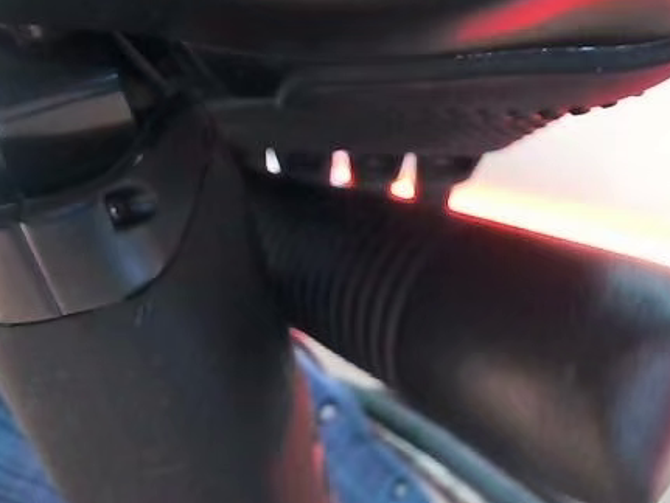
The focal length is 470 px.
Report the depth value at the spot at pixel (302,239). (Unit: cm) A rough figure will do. 8 cm
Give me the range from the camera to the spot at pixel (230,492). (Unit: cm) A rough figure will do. 7 cm
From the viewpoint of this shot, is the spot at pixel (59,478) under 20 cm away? Yes
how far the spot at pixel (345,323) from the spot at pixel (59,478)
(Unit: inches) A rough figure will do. 2 in
